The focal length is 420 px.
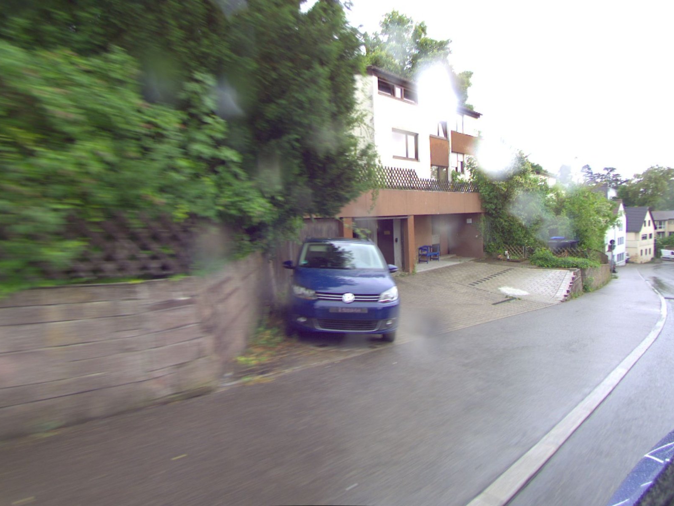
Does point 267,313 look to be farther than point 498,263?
No

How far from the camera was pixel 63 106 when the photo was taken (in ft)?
9.68

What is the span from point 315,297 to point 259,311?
1394 millimetres

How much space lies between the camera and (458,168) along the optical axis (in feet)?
88.1

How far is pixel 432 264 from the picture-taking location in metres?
18.9

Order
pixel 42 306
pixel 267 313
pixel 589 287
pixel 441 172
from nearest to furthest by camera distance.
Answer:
pixel 42 306 → pixel 267 313 → pixel 589 287 → pixel 441 172

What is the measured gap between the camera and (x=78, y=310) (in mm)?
3250

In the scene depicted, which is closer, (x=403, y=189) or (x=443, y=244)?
(x=403, y=189)

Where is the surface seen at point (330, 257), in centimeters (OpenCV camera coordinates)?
(-14, 8, 827)

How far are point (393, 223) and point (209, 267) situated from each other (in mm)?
13300

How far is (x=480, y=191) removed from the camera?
68.8ft

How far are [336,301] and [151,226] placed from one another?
2894 mm

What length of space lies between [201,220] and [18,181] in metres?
1.62

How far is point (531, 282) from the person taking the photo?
15812 mm

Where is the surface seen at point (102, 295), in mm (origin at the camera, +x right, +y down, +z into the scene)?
(-1910, 330, 3342)

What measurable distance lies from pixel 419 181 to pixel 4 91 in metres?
15.2

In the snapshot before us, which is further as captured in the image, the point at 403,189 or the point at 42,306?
the point at 403,189

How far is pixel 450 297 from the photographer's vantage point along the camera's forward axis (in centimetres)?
1274

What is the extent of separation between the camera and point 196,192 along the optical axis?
4.47m

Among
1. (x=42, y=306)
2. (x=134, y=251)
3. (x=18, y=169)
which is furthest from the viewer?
(x=134, y=251)

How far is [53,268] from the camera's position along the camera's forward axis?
322 centimetres

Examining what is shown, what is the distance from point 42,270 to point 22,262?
0.74 feet

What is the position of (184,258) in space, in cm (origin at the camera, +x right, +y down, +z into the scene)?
(-146, 5, 396)
